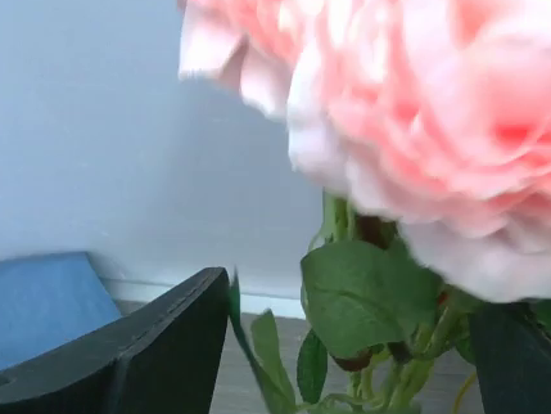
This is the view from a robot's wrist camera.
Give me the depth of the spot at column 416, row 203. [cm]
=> 8.9
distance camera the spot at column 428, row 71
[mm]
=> 82
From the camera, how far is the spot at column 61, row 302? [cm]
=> 53.6
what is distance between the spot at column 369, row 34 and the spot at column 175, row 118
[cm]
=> 32.3
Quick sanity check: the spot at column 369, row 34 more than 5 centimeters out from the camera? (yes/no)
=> Yes.
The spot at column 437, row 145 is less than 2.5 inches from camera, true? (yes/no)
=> No.
